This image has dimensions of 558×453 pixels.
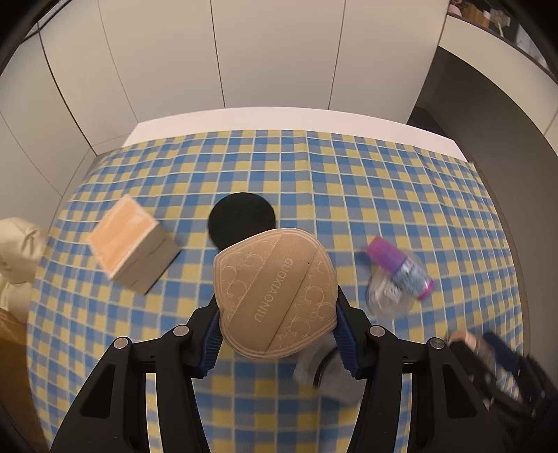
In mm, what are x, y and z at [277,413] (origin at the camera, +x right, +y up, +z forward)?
(0, -126, 114)

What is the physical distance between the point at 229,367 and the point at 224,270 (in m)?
0.082

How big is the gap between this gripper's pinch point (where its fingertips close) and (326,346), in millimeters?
53

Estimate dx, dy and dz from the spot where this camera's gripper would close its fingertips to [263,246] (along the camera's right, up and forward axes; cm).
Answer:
(-0.7, 2.9, -2.2)

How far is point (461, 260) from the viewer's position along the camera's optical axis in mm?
165

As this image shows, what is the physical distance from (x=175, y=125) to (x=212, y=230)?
190 mm

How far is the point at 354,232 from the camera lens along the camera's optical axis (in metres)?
0.178

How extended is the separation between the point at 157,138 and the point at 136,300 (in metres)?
0.211

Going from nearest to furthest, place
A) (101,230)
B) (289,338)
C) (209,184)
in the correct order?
1. (289,338)
2. (101,230)
3. (209,184)

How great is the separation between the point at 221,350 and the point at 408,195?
23.0 centimetres

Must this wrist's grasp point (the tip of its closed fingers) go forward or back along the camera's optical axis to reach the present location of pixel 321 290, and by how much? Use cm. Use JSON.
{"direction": "back", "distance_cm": 3.0}

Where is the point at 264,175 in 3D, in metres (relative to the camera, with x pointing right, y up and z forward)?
(-0.013, 0.058, 0.204)

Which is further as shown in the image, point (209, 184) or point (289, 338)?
point (209, 184)

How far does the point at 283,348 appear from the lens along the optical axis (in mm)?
90

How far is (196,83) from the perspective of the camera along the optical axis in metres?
0.722

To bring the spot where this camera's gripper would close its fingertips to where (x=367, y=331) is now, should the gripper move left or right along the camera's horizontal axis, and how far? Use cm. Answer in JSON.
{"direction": "right", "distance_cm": 3.5}

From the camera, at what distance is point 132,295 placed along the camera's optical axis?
148mm

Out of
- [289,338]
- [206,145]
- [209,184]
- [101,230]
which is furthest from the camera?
[206,145]

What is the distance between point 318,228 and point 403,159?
0.527 feet

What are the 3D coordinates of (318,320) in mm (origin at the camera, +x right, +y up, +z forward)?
(19, -40, 95)

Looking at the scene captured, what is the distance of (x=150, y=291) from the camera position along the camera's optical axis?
0.494 feet

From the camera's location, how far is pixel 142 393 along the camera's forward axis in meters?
0.050

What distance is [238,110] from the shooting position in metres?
0.262

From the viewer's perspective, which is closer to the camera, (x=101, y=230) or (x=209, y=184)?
(x=101, y=230)

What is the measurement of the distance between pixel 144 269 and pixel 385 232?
7.94 inches

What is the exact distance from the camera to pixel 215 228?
17.3cm
